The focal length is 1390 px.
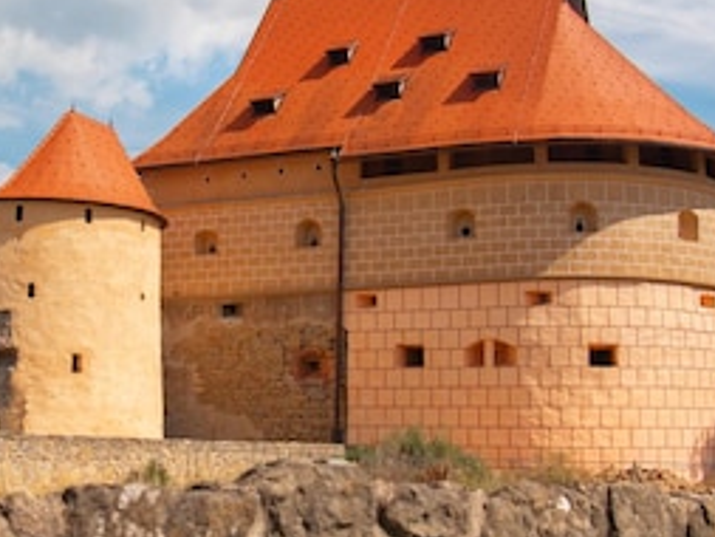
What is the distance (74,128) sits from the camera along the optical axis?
3381 centimetres

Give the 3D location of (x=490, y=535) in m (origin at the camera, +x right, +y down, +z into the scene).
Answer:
(0.36, 0.73, 3.89)

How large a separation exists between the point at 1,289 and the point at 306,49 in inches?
488

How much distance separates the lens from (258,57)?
40300 millimetres

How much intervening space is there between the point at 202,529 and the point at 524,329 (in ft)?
99.9

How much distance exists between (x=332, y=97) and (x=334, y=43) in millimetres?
2526

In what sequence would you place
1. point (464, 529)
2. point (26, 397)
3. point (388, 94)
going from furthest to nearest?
point (388, 94) → point (26, 397) → point (464, 529)

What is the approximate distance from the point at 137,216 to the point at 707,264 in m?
13.8

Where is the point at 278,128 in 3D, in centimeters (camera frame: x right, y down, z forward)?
(-214, -378, 3748)

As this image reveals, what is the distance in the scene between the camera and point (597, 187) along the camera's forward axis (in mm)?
33414

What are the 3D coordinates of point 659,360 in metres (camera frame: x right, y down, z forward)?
(6.91, 2.11, 33.28)

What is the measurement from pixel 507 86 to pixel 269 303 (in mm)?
8254

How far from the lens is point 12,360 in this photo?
103 feet

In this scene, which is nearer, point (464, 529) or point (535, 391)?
point (464, 529)

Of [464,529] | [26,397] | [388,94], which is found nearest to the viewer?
[464,529]

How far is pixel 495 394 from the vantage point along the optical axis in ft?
110

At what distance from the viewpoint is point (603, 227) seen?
1309 inches

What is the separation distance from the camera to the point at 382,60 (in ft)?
124

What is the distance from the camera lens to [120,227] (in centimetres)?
3323

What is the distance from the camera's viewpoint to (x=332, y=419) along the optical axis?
117ft

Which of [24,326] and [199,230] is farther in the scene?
[199,230]

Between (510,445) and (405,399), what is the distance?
2.80 m
